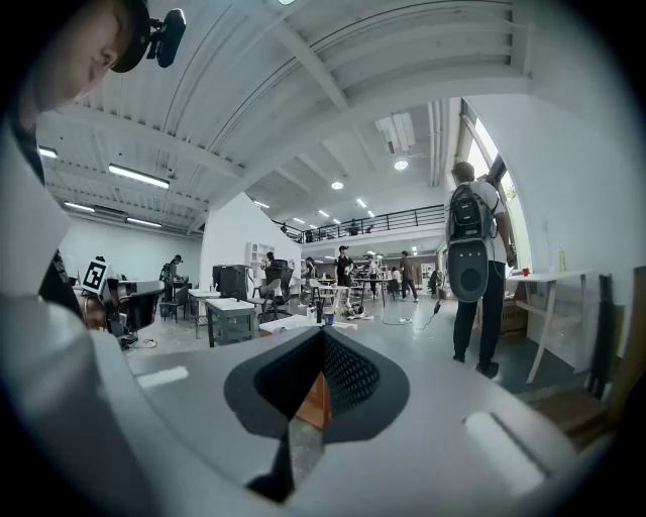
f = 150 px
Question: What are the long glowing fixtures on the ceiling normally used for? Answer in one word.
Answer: Lighting

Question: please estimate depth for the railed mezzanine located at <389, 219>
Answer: 6.70 m.

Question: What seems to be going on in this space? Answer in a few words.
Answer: People working in a workshop

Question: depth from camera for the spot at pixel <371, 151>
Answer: Estimated at 5.46 m.

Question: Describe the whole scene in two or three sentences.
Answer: A fisheye view shows a large, bright indoor workspace with a white beamed ceiling, long lights, and several tables and chairs. A number of people are standing or moving around, including one at the right seen from behind with a large dark pack, and part of a face shows at the upper left. In the foreground is the pale body of a gripper with a dark, textured opening.

